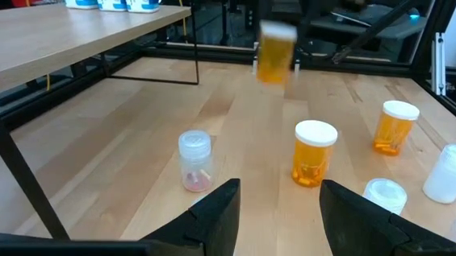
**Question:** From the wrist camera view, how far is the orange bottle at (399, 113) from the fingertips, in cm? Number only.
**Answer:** 29.3

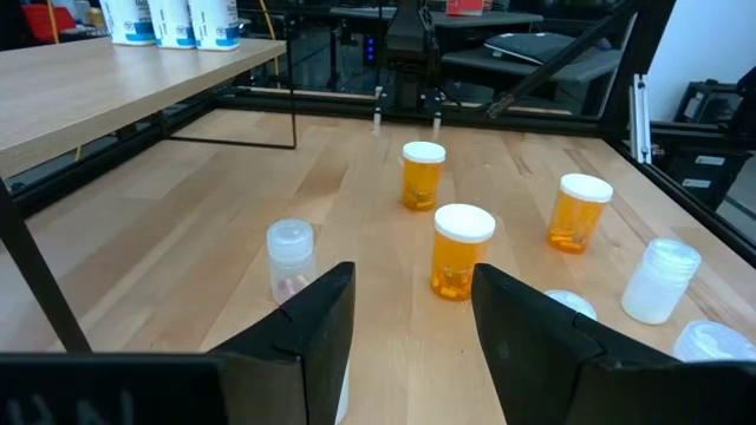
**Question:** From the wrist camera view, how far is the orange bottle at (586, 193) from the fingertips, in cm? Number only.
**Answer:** 29.4

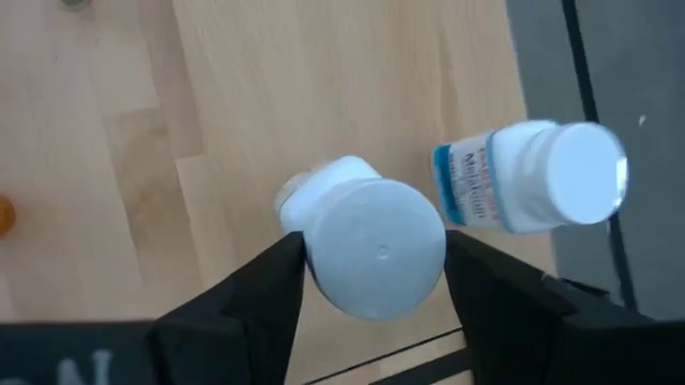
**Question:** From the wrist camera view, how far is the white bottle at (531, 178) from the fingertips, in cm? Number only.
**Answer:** 7.1

